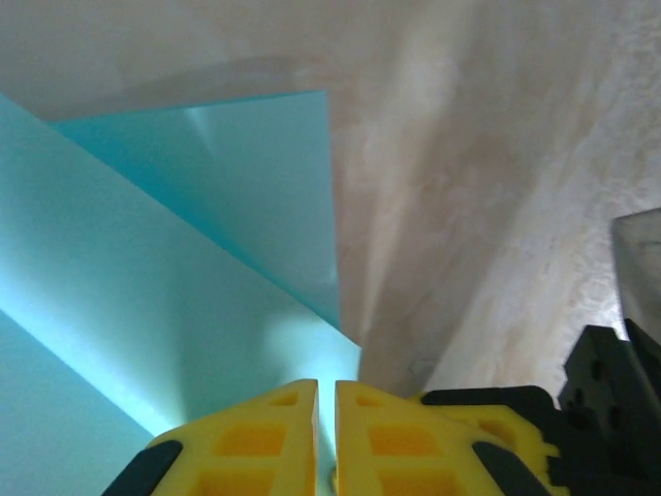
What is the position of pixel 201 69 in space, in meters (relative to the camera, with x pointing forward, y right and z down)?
(0.077, -0.023, -0.035)

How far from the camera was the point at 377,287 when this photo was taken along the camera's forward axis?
0.418 ft

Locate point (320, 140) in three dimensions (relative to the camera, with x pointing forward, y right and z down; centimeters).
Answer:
(8.8, -0.1, -2.4)

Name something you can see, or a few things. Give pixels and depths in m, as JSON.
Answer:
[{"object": "plane", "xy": [155, 310], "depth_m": 0.066}]

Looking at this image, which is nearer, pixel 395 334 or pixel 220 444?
pixel 220 444

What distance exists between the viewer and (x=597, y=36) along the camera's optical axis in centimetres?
19.8

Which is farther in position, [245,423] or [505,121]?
[505,121]

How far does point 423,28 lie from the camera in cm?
11.5

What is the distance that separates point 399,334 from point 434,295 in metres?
0.02

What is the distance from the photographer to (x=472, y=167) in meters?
0.15

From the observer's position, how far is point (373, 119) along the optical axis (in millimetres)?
109

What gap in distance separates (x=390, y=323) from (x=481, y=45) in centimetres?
9.8

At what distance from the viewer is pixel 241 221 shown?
0.256 ft

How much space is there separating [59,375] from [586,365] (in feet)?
0.48

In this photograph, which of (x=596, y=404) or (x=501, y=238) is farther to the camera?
(x=501, y=238)

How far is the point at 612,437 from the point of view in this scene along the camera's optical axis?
113 mm

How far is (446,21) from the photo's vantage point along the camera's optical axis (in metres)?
0.12

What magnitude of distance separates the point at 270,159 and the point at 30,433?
62 millimetres
